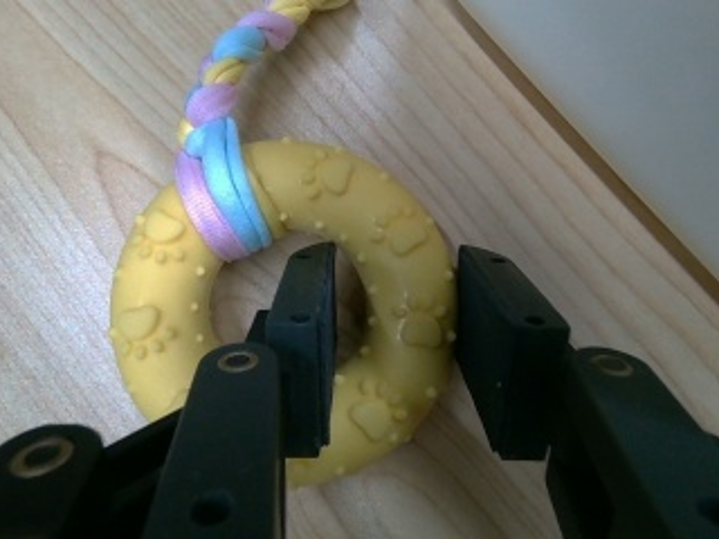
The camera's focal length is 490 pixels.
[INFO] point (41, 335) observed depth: 11 cm
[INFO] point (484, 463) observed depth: 11 cm
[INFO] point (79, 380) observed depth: 11 cm
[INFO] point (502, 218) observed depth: 12 cm
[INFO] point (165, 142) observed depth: 12 cm
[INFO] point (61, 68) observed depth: 12 cm
